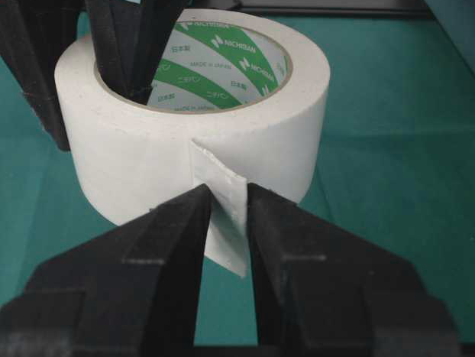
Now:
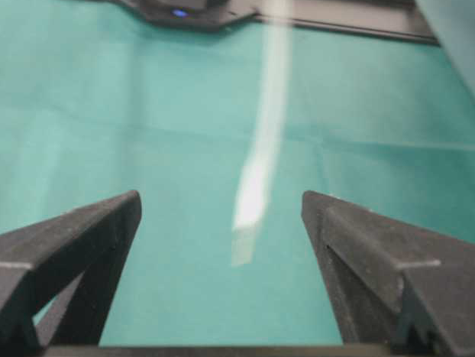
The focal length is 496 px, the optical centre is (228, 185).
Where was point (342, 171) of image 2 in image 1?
[337, 170]
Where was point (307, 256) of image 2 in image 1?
hidden
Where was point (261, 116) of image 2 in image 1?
hidden
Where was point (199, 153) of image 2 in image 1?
hidden
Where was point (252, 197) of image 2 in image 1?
hidden
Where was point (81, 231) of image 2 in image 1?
on the gripper
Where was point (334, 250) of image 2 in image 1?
on the gripper
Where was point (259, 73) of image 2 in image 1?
hidden
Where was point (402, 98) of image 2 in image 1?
[396, 82]
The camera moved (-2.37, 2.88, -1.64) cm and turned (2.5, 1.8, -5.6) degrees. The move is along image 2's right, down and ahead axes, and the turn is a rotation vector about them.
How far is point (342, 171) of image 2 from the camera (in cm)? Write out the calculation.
In image 1: (337, 170)
Lens distortion: small
With the camera's turn undone = (337, 170) rotated by (-2.5, -1.8, 5.6) degrees = (321, 202)
Disparity in y = 202 - 171 = 31 px
Pixels from centre = 202 - 185 = 17 px
Depth = (focal length * move down - pixels from centre * move ahead) / disparity = (496 * 2.88 - 17 * (-1.64)) / 31 = (1428.48 - (-27.88)) / 31 = 1456.36 / 31 = 47.0 cm
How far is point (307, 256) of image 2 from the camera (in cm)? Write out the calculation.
In image 1: hidden, so can't triangulate
Depth ~ 39.5 cm
